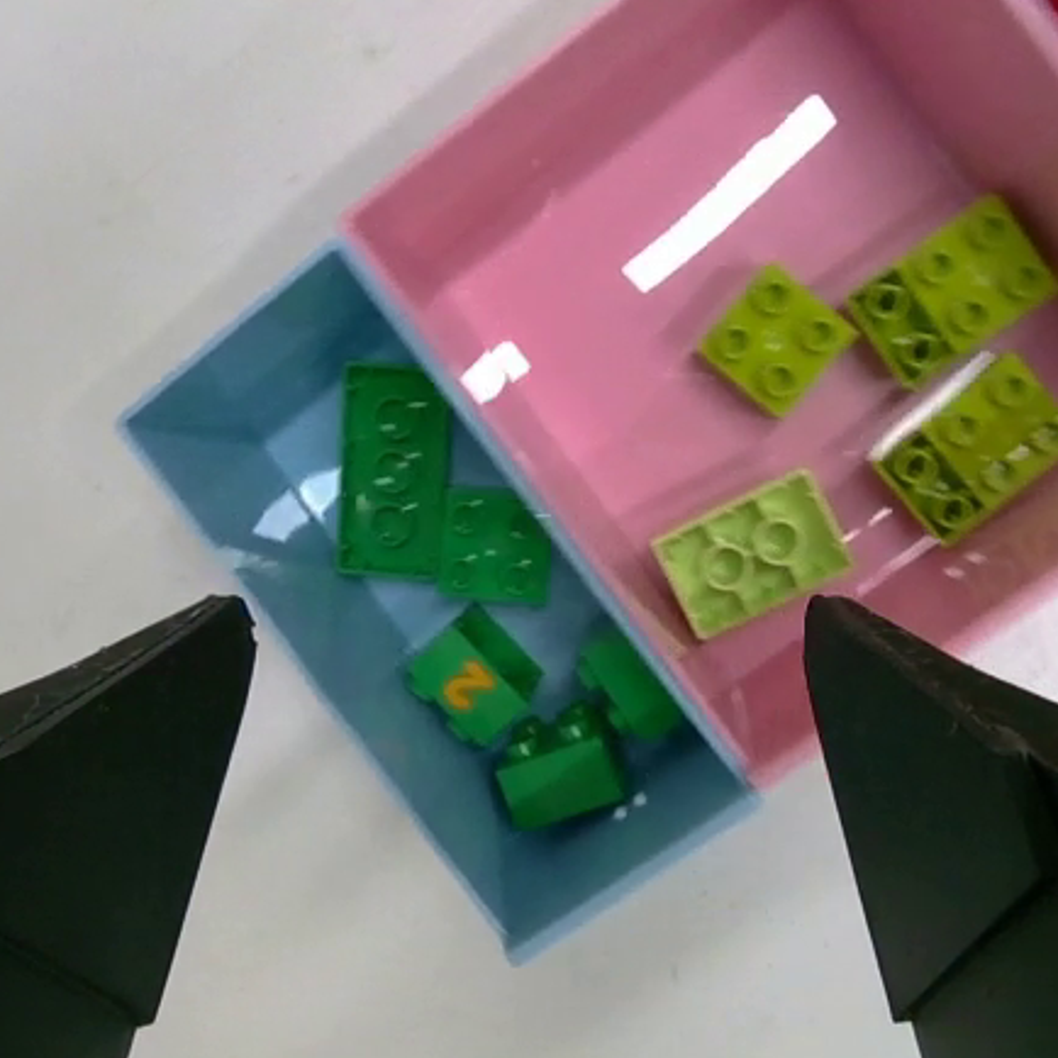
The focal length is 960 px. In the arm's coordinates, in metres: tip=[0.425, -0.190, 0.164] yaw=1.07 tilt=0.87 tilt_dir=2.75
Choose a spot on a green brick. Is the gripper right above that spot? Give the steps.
Green brick: pixel (771, 547)
Spot straight below the gripper: (574, 573)
Gap right in the picture ≈ 0.050 m
Gap up in the picture ≈ 0.003 m
Picture right, in the arm's axes = (cos(yaw), sin(yaw)) = (cos(1.07), sin(1.07)) = (0.480, 0.877)
Picture up, in the arm's axes = (-sin(yaw), cos(yaw)) = (-0.877, 0.480)
Move = gap right × picture right + gap up × picture up = 0.050 × (0.480, 0.877) + 0.003 × (-0.877, 0.480) = (0.021, 0.045) m
Goal = tip + move = (0.425, -0.190) + (0.021, 0.045) = (0.446, -0.145) m
Distance to move = √(0.021² + 0.045²) = 0.050 m
Lined up (within 0.02 m)? 0.050 ≥ 0.02, so no
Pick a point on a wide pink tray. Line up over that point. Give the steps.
Wide pink tray: pixel (808, 86)
Spot straight below the gripper: (574, 573)
Gap right in the picture ≈ 0.062 m
Gap up in the picture ≈ 0.135 m
Picture right, in the arm's axes = (cos(yaw), sin(yaw)) = (cos(1.07), sin(1.07)) = (0.480, 0.877)
Picture up, in the arm's axes = (-sin(yaw), cos(yaw)) = (-0.877, 0.480)
Move = gap right × picture right + gap up × picture up = 0.062 × (0.480, 0.877) + 0.135 × (-0.877, 0.480) = (-0.089, 0.119) m
Goal = tip + move = (0.425, -0.190) + (-0.089, 0.119) = (0.336, -0.071) m
Distance to move = √((-0.089)² + 0.119²) = 0.149 m
Lined up before moving (within 0.02 m)? 0.149 ≥ 0.02, so no
